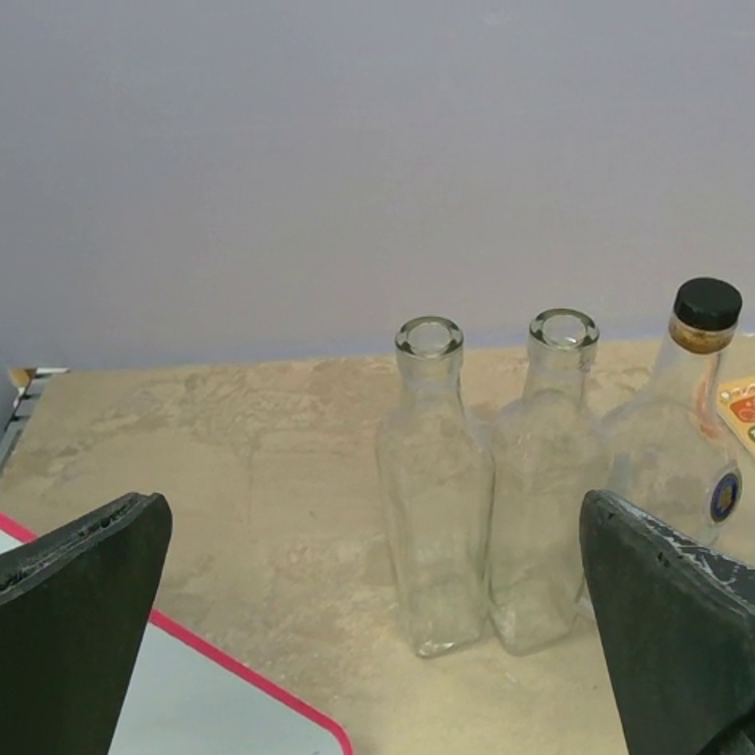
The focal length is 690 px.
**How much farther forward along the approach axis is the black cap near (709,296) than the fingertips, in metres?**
About 0.160 m along the axis.

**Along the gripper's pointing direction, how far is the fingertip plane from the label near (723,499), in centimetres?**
12.4 cm more.

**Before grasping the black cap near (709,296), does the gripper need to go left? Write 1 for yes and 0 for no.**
0

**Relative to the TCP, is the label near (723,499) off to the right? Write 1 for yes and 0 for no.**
1

